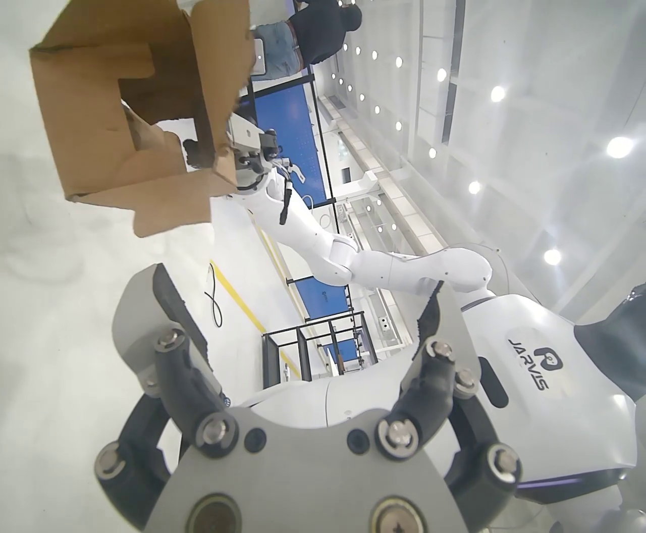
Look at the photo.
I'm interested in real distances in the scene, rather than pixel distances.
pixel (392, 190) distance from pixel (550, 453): 567 centimetres
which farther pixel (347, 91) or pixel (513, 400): pixel (347, 91)
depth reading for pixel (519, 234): 324 centimetres
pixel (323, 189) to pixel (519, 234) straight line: 282 centimetres
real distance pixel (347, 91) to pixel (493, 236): 501 centimetres
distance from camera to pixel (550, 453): 26 centimetres
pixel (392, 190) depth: 533 centimetres
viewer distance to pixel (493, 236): 364 centimetres
